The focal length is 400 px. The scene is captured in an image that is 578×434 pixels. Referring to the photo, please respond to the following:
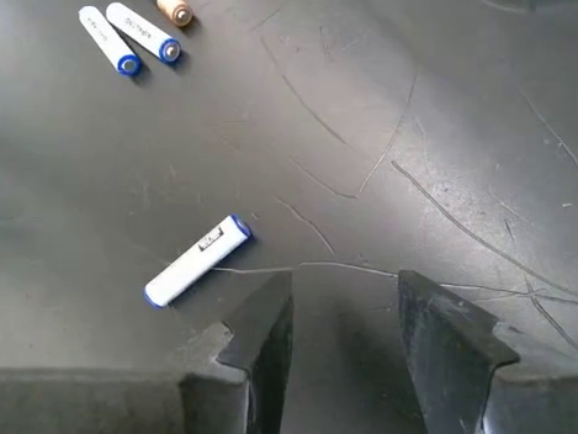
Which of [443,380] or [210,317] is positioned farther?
[210,317]

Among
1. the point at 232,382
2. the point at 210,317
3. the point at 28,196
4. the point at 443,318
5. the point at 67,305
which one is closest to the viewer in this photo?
the point at 232,382

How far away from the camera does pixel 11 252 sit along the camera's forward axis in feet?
0.608

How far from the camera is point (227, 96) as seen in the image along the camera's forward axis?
16.7cm

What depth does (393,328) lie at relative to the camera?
126 millimetres

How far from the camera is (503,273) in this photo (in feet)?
0.391

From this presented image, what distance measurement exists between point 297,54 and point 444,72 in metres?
0.058

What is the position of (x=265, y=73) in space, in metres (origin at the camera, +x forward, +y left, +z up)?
(0.165, 0.009, 0.059)

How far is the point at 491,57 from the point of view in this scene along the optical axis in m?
0.136

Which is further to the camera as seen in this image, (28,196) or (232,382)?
(28,196)

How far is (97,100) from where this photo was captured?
191mm

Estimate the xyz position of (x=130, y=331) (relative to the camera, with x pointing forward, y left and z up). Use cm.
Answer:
(15.6, 6.1, -4.4)

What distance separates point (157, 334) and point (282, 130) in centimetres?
9.1

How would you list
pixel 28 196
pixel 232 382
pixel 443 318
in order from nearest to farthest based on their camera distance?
pixel 232 382, pixel 443 318, pixel 28 196

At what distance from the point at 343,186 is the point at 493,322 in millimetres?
78

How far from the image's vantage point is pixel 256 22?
0.565 feet

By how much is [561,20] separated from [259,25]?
0.371ft

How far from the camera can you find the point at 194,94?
6.83 inches

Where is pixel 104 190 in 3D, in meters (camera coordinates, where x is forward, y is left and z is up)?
(0.177, 0.080, 0.011)

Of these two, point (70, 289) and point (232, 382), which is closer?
point (232, 382)

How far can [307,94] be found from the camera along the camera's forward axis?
15.6 cm

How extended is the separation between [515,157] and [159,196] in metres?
0.133
